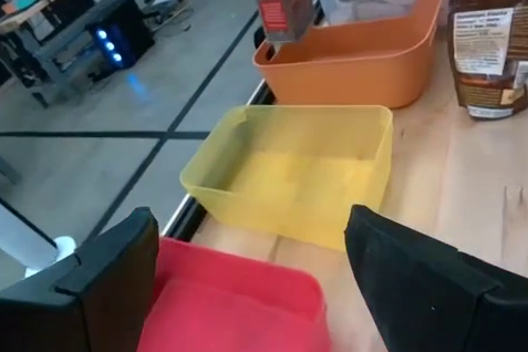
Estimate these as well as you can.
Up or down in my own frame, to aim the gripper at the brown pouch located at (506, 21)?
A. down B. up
B.
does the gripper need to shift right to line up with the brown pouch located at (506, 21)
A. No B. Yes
B.
